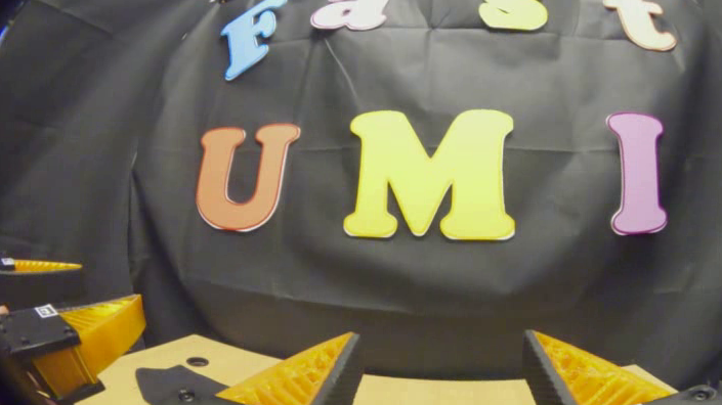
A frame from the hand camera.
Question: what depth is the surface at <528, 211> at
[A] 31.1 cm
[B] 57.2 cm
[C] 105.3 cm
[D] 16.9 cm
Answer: B

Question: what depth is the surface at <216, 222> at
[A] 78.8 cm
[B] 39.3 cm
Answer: A

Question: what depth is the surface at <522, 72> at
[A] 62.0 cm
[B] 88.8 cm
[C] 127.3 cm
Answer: A

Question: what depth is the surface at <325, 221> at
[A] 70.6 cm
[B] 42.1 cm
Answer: A

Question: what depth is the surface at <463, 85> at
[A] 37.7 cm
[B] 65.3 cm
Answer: B

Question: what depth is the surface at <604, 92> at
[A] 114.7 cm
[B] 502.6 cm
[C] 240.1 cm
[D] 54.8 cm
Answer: D

